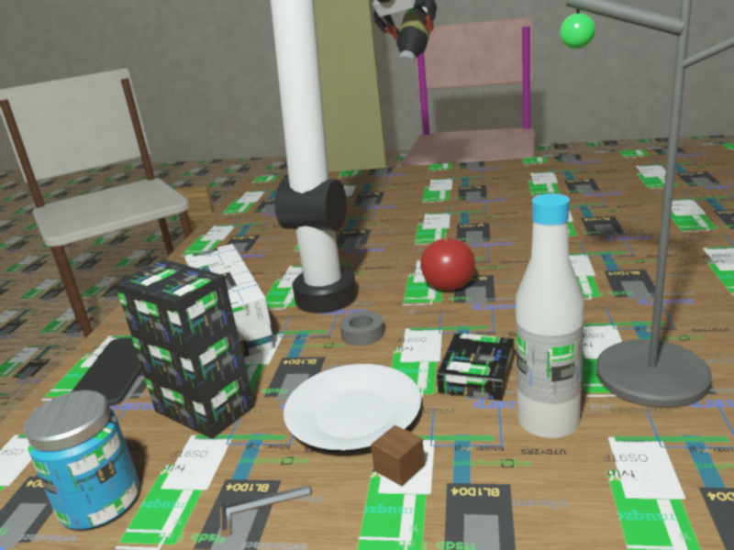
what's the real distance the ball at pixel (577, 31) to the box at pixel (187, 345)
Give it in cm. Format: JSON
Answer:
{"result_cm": 46.4}
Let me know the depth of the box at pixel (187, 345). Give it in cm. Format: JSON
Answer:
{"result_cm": 62.1}
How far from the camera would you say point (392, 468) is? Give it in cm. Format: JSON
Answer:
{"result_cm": 57.6}
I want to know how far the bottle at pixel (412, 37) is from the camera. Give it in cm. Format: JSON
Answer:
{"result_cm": 119.8}
